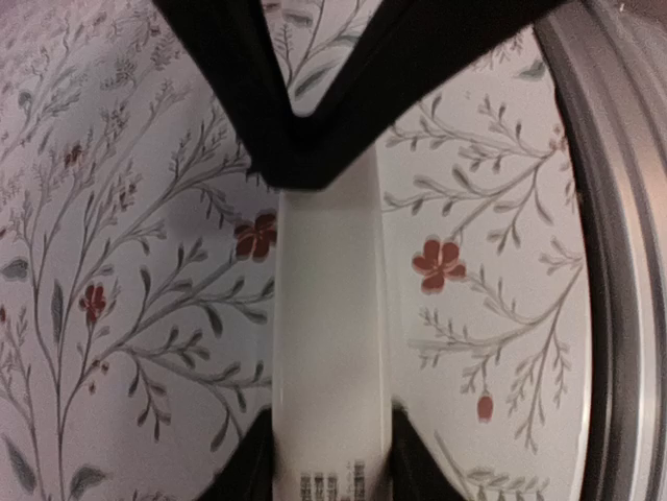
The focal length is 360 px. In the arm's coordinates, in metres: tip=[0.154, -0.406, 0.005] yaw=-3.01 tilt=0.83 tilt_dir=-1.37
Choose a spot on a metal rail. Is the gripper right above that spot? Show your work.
Metal rail: at (615, 261)
Going straight down, the gripper lands at: (331, 425)
Error right in the image ≈ 0.112 m
Error up in the image ≈ 0.049 m
Image right, in the arm's axes = (cos(yaw), sin(yaw)) = (cos(-3.01), sin(-3.01)) = (-0.991, -0.131)
Image up, in the arm's axes = (-sin(yaw), cos(yaw)) = (0.131, -0.991)
Move = error right × image right + error up × image up = 0.112 × (-0.991, -0.131) + 0.049 × (0.131, -0.991) = (-0.105, -0.063) m
New position = tip + move = (0.154, -0.406) + (-0.105, -0.063) = (0.049, -0.469) m
Length of the move = √((-0.105)² + (-0.063)²) = 0.122 m
Lined up (within 0.02 m)? 0.122 ≥ 0.02, so no
